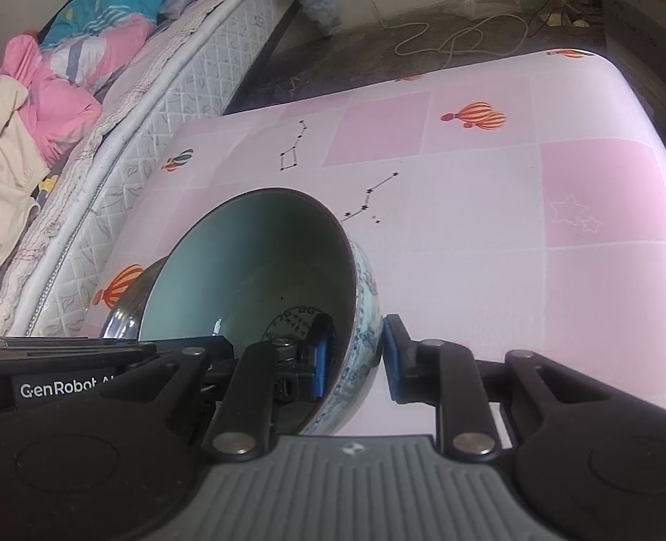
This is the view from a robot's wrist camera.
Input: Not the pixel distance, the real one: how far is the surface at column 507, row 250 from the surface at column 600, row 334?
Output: 86 millimeters
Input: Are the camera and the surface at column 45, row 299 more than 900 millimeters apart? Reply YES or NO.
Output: NO
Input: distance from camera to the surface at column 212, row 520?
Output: 43 millimeters
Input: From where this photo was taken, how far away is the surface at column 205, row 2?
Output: 1008 millimeters
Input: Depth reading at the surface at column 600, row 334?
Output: 196 millimeters
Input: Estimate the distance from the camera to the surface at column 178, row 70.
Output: 878 millimeters
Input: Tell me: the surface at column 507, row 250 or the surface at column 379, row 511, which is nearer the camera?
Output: The surface at column 379, row 511
